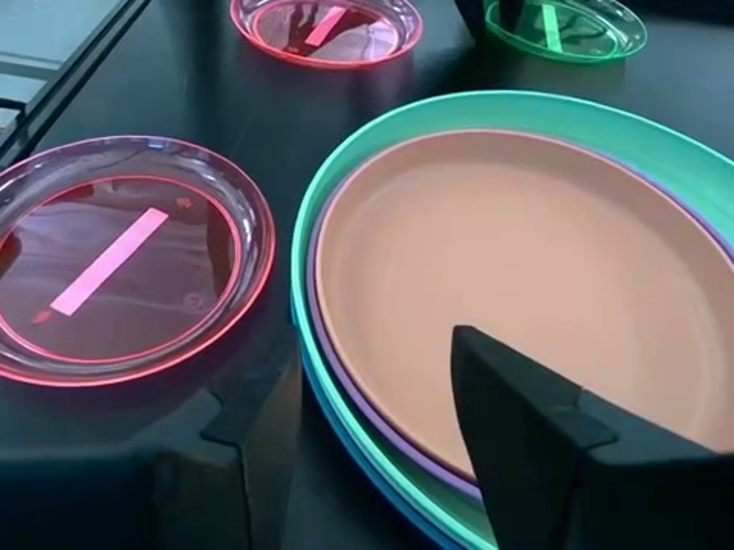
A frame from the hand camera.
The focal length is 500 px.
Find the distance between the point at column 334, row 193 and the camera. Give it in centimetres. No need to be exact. 24 cm
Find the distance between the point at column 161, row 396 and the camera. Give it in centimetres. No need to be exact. 20 cm
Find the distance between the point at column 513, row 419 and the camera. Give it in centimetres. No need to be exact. 8 cm
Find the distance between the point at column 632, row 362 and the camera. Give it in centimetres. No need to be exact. 23 cm
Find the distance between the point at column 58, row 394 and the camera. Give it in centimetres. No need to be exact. 19 cm
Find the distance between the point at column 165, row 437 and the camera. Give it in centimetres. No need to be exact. 6 cm
